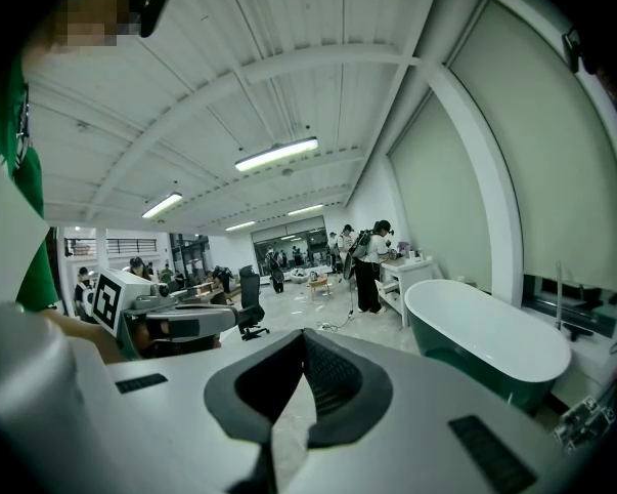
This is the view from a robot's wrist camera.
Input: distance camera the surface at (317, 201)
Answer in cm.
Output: 447.2 cm
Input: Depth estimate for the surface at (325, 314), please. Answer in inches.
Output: 103.3 in
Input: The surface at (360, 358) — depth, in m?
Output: 0.063 m
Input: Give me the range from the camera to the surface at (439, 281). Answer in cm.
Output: 118.6 cm
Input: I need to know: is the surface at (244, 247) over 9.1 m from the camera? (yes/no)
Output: no
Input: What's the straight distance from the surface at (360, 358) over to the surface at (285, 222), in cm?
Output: 474.6 cm
